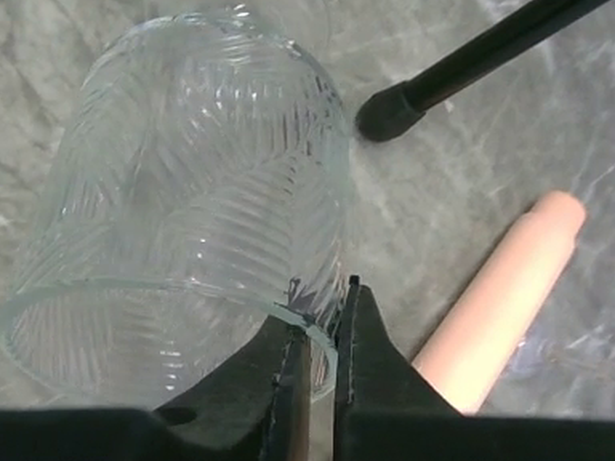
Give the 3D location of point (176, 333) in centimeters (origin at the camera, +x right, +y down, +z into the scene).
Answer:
(-3.5, 2.8, 17.1)

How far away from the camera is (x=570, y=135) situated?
1.087 ft

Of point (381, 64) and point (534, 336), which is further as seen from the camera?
point (534, 336)

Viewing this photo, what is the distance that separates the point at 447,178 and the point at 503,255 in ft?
0.146

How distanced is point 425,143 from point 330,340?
179mm

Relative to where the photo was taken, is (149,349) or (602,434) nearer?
(602,434)

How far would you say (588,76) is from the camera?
336mm

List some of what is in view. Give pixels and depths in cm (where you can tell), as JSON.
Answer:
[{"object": "peach rod", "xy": [508, 290], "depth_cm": 27.2}, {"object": "ribbed clear glass", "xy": [188, 210]}]

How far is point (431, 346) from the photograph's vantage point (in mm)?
264

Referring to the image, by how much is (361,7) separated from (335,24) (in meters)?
0.015

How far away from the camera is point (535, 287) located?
0.910ft

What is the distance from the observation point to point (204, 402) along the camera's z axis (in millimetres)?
81

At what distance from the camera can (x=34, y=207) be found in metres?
0.189

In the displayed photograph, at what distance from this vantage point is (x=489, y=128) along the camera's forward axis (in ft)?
0.968

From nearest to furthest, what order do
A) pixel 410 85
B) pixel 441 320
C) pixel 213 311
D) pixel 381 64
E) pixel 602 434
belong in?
pixel 602 434 → pixel 213 311 → pixel 410 85 → pixel 381 64 → pixel 441 320

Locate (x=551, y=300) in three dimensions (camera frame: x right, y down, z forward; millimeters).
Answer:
(133, 38, 335)

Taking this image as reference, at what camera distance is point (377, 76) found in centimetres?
25.5

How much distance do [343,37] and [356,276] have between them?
0.304 feet
